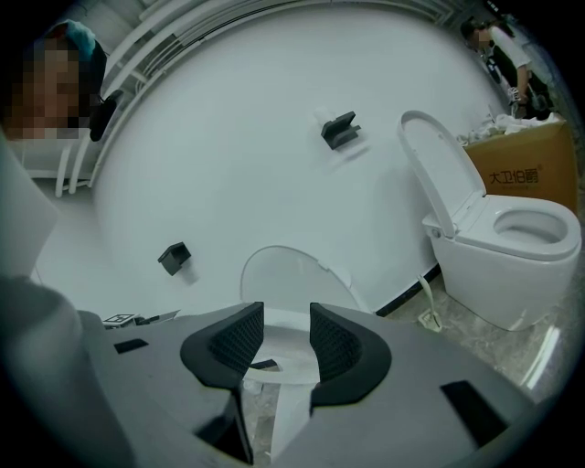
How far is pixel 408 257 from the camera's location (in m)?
0.64

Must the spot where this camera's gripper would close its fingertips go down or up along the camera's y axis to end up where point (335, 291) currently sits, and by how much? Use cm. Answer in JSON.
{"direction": "down", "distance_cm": 8.7}

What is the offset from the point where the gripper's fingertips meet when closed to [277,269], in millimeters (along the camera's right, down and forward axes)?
(-27, 38, 262)

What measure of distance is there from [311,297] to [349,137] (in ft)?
2.37

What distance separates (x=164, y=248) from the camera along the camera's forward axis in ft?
2.33

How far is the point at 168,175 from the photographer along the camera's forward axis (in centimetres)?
63.5

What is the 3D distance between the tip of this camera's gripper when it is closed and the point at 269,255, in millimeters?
272

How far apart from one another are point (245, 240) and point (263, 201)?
0.21m

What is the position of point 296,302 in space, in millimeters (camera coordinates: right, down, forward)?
(19, 181, 356)

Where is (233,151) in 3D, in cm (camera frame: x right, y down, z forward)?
(-28.3, -42.6, 60.4)

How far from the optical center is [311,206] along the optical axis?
0.63m

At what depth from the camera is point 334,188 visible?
0.61 metres

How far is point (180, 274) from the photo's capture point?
733 mm

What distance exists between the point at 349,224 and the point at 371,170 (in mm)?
295

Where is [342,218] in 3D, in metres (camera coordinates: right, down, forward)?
(0.250, -0.081, 0.631)

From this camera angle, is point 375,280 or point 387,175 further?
point 375,280

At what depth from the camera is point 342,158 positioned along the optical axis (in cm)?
58.7

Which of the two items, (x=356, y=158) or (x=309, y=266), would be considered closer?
(x=309, y=266)

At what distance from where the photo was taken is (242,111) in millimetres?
563

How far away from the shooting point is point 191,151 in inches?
23.95

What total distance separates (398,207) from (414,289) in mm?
529

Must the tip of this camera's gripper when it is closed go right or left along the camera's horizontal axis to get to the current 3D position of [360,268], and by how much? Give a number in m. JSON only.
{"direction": "right", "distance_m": 0.375}

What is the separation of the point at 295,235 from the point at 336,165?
1.271 feet

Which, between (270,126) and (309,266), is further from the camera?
(270,126)

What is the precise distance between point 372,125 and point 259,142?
23.43 inches
